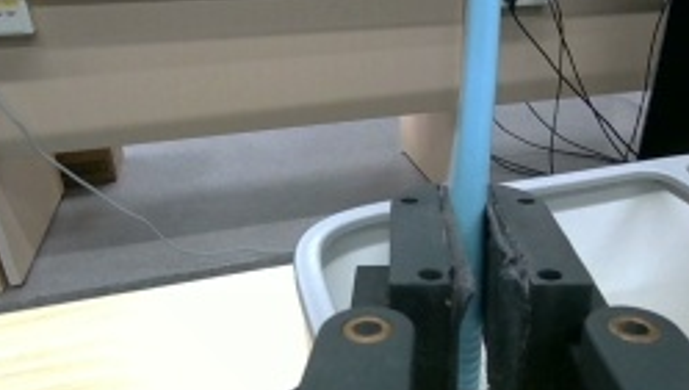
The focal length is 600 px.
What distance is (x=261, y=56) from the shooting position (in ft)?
4.649

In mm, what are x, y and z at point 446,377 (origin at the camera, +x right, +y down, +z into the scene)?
(14, 24, 79)

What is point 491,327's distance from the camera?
92 mm

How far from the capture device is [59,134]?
1.447 metres

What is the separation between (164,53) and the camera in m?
1.391

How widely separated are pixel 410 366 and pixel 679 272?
0.143 m

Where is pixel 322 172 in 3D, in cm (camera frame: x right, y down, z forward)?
(-7.2, -7.9, 216.3)

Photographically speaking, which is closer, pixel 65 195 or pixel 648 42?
pixel 648 42

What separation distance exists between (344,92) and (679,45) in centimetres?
75.9

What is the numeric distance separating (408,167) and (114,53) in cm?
108.8

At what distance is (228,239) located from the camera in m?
1.769

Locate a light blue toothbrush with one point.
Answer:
[474,67]

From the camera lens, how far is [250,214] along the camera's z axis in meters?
1.902

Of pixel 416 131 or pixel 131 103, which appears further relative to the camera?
pixel 416 131

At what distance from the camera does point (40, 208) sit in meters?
1.815

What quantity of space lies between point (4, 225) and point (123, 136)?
1.257 feet

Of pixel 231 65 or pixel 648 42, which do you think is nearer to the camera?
pixel 231 65

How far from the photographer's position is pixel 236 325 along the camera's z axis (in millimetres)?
305
